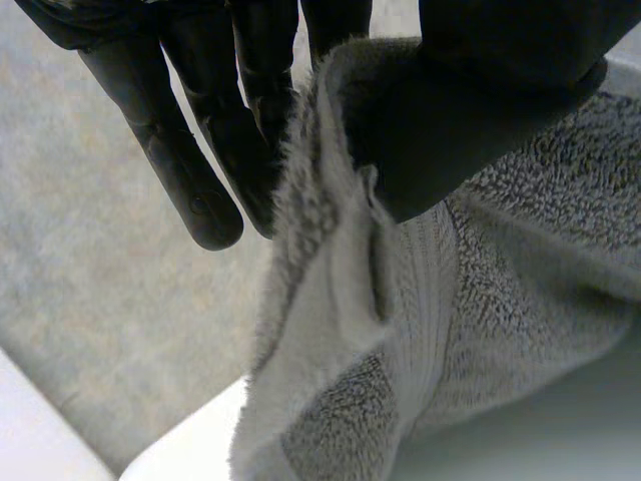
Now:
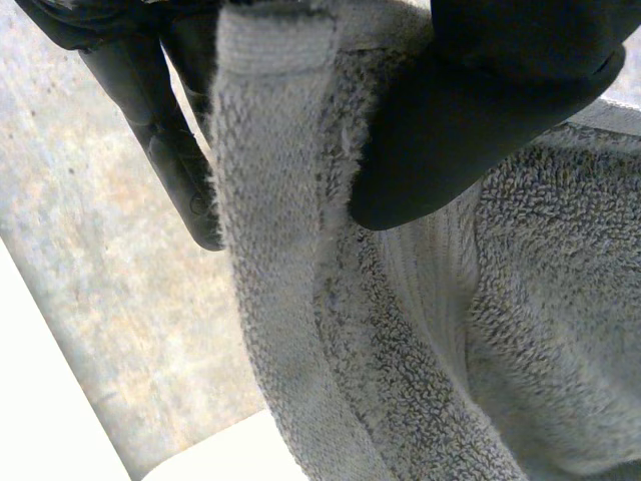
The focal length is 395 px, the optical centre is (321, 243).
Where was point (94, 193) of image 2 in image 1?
[16, 192]
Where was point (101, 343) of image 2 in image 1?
[54, 345]
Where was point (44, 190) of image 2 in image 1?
out of view
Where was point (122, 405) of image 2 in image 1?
[89, 402]
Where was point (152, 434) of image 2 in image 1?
[126, 425]
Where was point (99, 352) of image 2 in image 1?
[54, 354]
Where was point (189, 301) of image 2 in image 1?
[140, 286]
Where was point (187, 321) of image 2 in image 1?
[142, 306]
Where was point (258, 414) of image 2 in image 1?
[232, 386]
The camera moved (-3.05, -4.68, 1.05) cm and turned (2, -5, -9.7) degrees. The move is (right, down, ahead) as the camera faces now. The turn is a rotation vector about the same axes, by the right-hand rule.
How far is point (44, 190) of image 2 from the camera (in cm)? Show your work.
Match in image 1: out of view, so can't triangulate
Estimated depth ≈ 57.5 cm
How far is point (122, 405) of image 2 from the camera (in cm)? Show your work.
Match in image 1: (89, 402)
Lens distortion: small
Corrected for the turn = (89, 402) rotated by (-2, 5, 9.7) degrees = (107, 373)
Shift in y = 373 - 405 = -32 px
Pixels from centre = 373 - 243 = 130 px
Depth = (focal length · move down - pixels from centre · move ahead) / shift = (395 · (-4.68) - 130 · 1.05) / (-32) = (-1848.6 - 136.5) / (-32) = -1985.1 / (-32) = 62.0 cm
